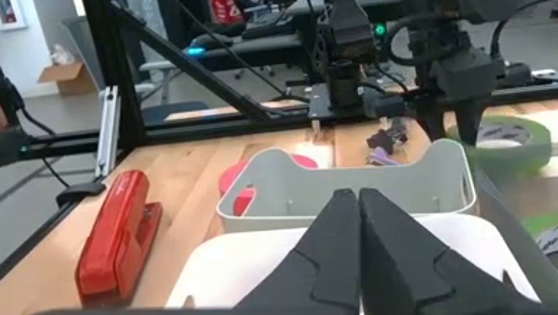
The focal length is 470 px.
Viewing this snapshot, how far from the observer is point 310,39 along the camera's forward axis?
3.879ft

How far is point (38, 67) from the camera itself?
4.873 m

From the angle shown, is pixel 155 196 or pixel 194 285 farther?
pixel 155 196

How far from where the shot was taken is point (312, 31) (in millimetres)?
1172

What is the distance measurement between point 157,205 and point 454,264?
1.692 feet

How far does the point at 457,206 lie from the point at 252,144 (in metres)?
0.390

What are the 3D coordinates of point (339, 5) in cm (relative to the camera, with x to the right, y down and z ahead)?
(9.1, -22.7, 68.2)

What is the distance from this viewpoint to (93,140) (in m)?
0.825

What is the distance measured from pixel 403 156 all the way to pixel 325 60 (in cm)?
20.6

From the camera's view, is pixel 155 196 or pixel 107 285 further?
pixel 155 196

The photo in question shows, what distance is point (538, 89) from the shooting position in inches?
27.95

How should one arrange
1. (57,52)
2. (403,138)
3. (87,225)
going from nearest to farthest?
(87,225) → (403,138) → (57,52)

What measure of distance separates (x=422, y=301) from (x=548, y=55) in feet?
14.625

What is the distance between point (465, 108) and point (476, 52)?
0.206ft

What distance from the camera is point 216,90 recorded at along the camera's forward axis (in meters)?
0.765

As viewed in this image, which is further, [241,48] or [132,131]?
[241,48]

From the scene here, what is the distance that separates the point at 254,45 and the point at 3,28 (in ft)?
14.652

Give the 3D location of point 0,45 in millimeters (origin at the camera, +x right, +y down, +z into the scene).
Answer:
(-2742, -1112, 4781)

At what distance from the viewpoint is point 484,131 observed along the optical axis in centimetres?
55.6

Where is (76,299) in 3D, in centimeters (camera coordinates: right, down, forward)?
(-17.9, 12.5, 43.8)

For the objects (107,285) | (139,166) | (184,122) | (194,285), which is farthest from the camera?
(184,122)

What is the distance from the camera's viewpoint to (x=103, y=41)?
0.745 m

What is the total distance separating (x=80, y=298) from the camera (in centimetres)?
40.8
